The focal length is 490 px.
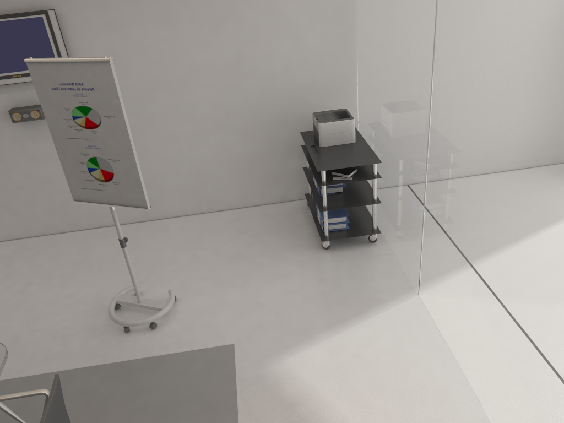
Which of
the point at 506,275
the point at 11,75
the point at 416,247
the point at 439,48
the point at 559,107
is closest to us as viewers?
the point at 559,107

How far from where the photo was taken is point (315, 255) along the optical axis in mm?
4584

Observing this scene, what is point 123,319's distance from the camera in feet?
13.3

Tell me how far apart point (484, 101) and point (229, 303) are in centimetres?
256

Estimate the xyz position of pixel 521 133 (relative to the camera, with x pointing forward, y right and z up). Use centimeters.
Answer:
(219, 107, 35)

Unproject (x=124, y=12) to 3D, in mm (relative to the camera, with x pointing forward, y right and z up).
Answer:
(4394, -1420, 1791)

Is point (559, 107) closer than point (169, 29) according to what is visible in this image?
Yes

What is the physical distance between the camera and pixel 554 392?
7.27 feet

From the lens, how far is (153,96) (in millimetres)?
4789

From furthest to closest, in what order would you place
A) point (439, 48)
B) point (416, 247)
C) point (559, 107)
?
1. point (416, 247)
2. point (439, 48)
3. point (559, 107)

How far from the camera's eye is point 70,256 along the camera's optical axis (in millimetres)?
4955

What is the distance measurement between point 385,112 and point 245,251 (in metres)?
1.84

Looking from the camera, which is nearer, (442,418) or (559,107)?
(559,107)

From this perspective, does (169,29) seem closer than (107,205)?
No

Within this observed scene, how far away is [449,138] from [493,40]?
74 centimetres

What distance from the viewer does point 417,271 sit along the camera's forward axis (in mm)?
3914

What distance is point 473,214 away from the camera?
278 cm

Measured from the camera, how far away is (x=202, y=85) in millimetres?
4793

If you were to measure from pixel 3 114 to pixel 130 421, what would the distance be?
3237 millimetres

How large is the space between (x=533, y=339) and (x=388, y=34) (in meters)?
2.49

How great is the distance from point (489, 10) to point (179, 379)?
295 cm

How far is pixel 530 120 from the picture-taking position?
6.92 ft

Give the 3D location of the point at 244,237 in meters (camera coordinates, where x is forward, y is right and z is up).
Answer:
(4.97, -0.38, -0.26)
